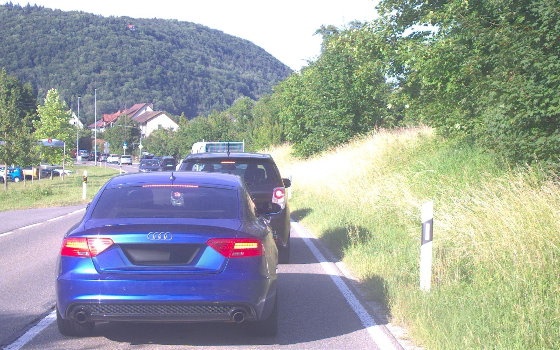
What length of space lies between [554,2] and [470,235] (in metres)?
5.52

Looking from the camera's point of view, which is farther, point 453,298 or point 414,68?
point 414,68

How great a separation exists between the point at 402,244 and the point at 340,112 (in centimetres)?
4302

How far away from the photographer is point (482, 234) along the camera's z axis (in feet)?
43.3

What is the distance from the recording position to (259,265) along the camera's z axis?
7628 millimetres

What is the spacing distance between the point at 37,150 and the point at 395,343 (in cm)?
5333

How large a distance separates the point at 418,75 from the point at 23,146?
126ft

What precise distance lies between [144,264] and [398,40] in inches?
852

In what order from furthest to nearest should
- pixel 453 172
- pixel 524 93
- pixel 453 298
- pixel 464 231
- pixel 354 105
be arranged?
pixel 354 105, pixel 453 172, pixel 524 93, pixel 464 231, pixel 453 298

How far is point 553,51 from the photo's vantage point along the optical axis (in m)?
20.8

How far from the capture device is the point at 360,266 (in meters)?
13.6

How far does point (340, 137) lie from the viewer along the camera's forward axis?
190 feet

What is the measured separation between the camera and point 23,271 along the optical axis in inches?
520

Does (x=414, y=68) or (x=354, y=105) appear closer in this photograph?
(x=414, y=68)

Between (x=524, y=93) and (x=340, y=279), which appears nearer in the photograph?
(x=340, y=279)

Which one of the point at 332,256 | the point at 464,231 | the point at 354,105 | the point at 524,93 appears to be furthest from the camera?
the point at 354,105

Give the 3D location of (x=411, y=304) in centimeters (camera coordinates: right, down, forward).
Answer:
(134, 132, 1002)

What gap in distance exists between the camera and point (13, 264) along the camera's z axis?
13.9m

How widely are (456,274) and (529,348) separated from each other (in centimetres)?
423

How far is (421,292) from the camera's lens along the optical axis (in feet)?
33.7

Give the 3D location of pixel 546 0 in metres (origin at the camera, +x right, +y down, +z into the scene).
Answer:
(5.05, -3.20, 18.80)

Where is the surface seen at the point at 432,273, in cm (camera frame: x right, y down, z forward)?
(171, 112, 1108)

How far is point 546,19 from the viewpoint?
18.6m
